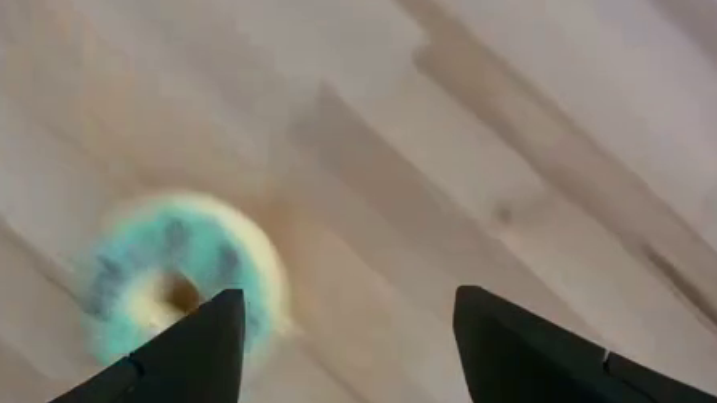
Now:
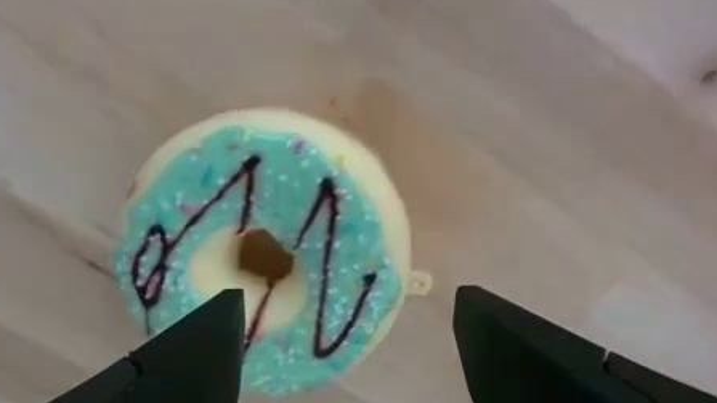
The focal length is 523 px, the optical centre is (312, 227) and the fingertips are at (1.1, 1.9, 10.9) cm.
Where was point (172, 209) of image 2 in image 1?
[121, 251]
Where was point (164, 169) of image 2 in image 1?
[120, 222]
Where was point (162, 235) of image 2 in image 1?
[113, 268]
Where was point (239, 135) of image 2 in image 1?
[177, 208]
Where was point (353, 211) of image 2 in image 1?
[246, 269]
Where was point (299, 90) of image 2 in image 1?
[227, 183]
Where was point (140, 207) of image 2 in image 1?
[98, 246]
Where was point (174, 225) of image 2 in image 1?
[121, 263]
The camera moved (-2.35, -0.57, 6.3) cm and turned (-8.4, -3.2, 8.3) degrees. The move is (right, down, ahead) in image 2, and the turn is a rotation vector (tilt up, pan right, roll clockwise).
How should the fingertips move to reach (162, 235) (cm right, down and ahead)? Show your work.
Same point in image 1: (113, 268)
Lens distortion: small
Corrected for the turn = (113, 268) rotated by (8.4, 3.2, -8.3) degrees = (149, 217)
Parallax in y = 217 - 235 = -18 px
Pixels from centre = 217 - 227 = -10 px
Depth = (focal length * move down - pixels from centre * move ahead) / parallax = (523 * (-0.57) - (-10) * 6.3) / (-18) = (-298.11 - (-63)) / (-18) = -235.11 / (-18) = 13.1 cm
Right of the camera = (x - centre x) * depth / focal length = (162 - 312) * 13.1 / 523 = -3.8 cm
Down from the camera = (y - centre y) * depth / focal length = (235 - 227) * 13.1 / 523 = 0.2 cm
Offset = (right, down, depth) - fingertips = (-3.8, 0.2, 13.1) - (1.1, 1.9, 10.9) = (-4.9, -1.7, 2.2) cm
Between the fingers? no
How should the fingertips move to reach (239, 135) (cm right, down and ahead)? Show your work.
Same point in image 1: (177, 208)
Lens distortion: small
Corrected for the turn = (177, 208) rotated by (8.4, 3.2, -8.3) degrees = (199, 149)
Parallax in x = 199 - 239 = -40 px
Pixels from centre = 199 - 312 = -113 px
Depth = (focal length * move right - pixels from centre * move ahead) / parallax = (523 * (-2.35) - (-113) * 6.3) / (-40) = (-1229.05 - (-711.9)) / (-40) = -517.15 / (-40) = 12.9 cm
Right of the camera = (x - centre x) * depth / focal length = (239 - 312) * 12.9 / 523 = -1.8 cm
Down from the camera = (y - centre y) * depth / focal length = (135 - 227) * 12.9 / 523 = -2.3 cm
Offset = (right, down, depth) - fingertips = (-1.8, -2.3, 12.9) - (1.1, 1.9, 10.9) = (-2.9, -4.2, 2.0) cm
Between the fingers? no
